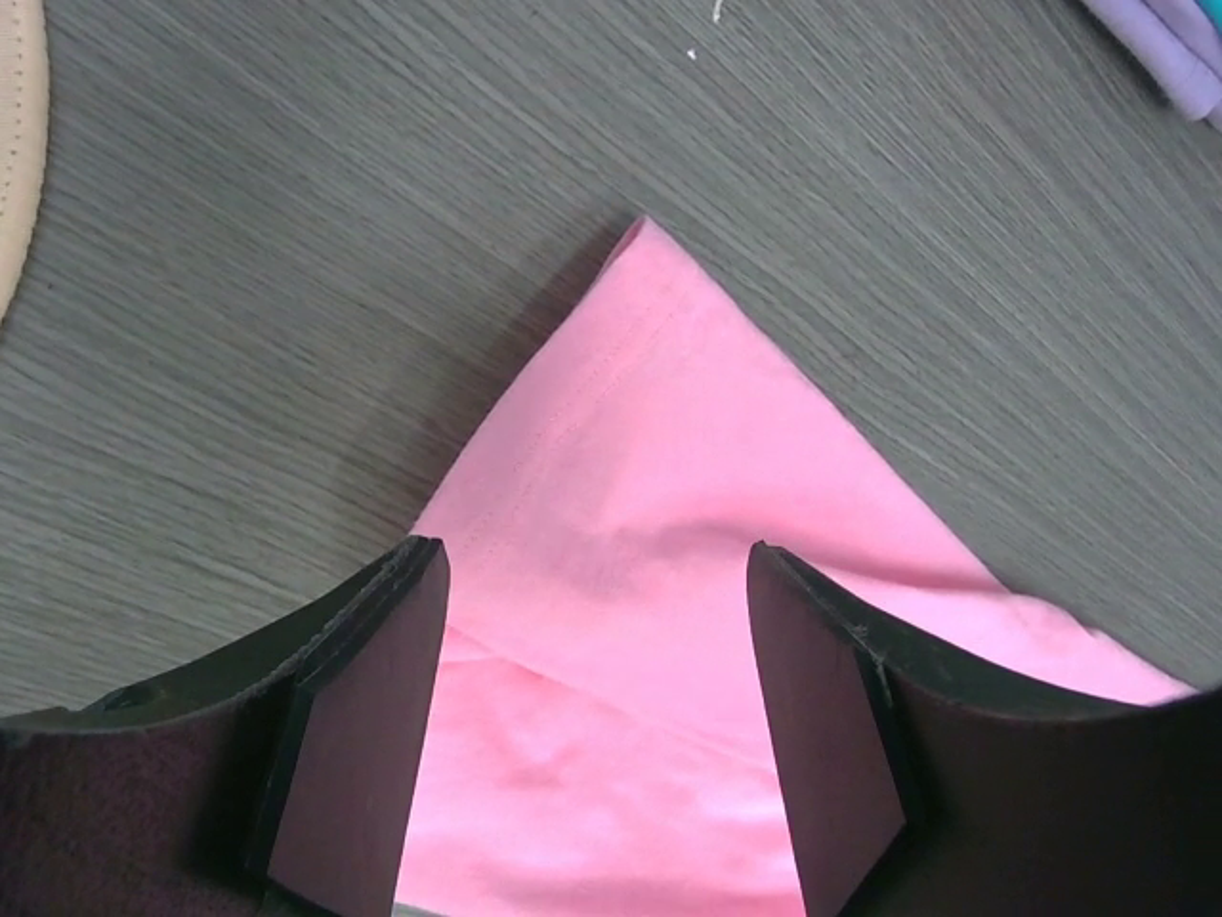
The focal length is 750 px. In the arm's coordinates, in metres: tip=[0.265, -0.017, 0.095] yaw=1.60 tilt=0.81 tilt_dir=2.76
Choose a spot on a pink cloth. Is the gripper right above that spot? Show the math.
Pink cloth: pixel (600, 774)
Where the gripper would land: (509, 497)
Gap right in the picture ≈ 0.032 m
Gap up in the picture ≈ -0.098 m
Picture right, in the arm's axes = (cos(yaw), sin(yaw)) = (cos(1.60), sin(1.60)) = (-0.029, 1.000)
Picture up, in the arm's axes = (-sin(yaw), cos(yaw)) = (-1.000, -0.029)
Move = gap right * picture right + gap up * picture up = 0.032 * (-0.029, 1.000) + (-0.098) * (-1.000, -0.029) = (0.097, 0.035) m
New position = tip + move = (0.265, -0.017) + (0.097, 0.035) = (0.362, 0.018) m
Distance to move = sqrt(0.097^2 + 0.035^2) = 0.103 m
Lined up (within 0.02 m)? 0.103 >= 0.02, so no
